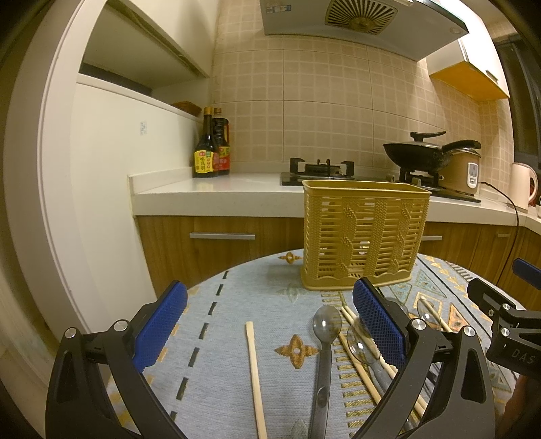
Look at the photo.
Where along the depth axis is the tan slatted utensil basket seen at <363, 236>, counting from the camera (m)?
Maybe 0.243 m.
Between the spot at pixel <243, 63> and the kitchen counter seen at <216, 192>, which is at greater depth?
The spot at pixel <243, 63>, it's more distant.
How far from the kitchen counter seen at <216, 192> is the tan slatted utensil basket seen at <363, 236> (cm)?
About 27.2 cm apart.
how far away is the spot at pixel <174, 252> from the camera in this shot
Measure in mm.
Depth: 445 mm.
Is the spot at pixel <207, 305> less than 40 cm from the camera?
yep
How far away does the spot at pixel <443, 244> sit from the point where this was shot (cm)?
It's 41.0 cm away.
